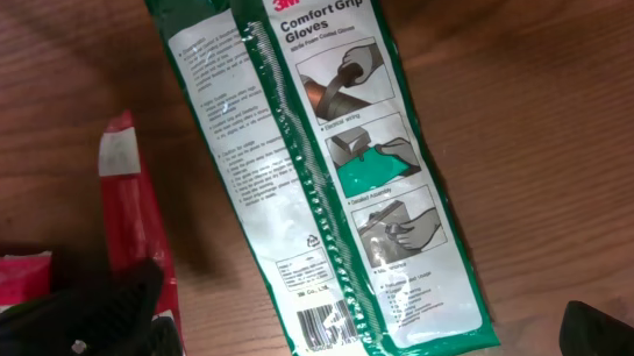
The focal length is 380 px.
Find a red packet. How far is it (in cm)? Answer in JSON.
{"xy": [135, 230], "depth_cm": 21.1}
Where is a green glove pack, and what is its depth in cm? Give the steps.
Location: (292, 82)
Edges: (231, 203), (420, 135)
Span in the image = sqrt((420 - 231)**2 + (203 - 135)**2) = 201 px
Actual span ~ 12.9 cm
Distance = focal length * actual span / span in the image = 380 * 12.9 / 201 = 24.4 cm
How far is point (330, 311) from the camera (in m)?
0.25
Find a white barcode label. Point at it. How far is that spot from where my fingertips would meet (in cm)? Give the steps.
Where the fingertips would meet: pixel (359, 342), depth ~ 9.5 cm
White barcode label: pixel (326, 322), depth ~ 25.3 cm
Forward = object depth - fingertip depth = 25.3 - 9.5 = 15.8 cm
Right of the fingertips ~ -2.3 cm
Down from the fingertips ~ 4.5 cm
Straight-line distance = sqrt(forward**2 + right**2 + down**2) = sqrt(15.8**2 + (-2.3)**2 + 4.5**2) = 16.6 cm
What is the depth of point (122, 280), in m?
0.20
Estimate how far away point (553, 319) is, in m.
0.25
